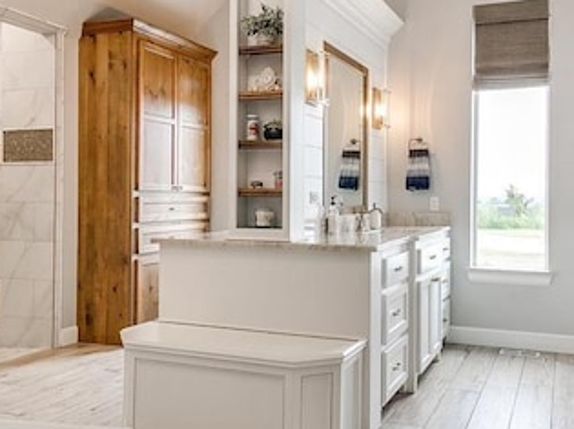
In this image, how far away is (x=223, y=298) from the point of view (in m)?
3.04

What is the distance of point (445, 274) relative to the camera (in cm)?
457

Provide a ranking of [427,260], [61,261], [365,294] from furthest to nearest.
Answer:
[61,261]
[427,260]
[365,294]

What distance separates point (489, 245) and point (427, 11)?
195 centimetres

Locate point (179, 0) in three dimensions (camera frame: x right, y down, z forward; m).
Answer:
(-0.93, -1.84, 5.21)

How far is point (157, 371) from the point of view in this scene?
2.79 metres

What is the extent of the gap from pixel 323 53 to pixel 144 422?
2.33 m

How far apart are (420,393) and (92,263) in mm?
2640

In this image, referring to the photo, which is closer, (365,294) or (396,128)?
(365,294)

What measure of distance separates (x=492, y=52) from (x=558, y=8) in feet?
1.80

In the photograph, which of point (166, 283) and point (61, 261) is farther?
point (61, 261)

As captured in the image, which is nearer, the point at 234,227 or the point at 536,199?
the point at 234,227

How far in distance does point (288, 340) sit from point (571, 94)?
312 cm

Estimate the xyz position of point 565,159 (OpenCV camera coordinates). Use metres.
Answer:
(2.10, -0.41, 4.61)

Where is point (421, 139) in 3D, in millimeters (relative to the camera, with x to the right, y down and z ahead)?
(1096, -611, 4973)

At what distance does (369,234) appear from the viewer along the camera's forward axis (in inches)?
139

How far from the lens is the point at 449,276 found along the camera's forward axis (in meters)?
4.79

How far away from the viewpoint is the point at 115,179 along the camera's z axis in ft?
15.4

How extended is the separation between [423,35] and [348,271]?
286 centimetres

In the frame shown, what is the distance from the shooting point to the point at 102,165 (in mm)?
4714

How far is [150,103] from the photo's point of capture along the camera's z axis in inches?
189

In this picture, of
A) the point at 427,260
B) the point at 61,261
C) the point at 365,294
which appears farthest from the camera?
the point at 61,261

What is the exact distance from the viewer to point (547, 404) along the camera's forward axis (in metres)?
3.47
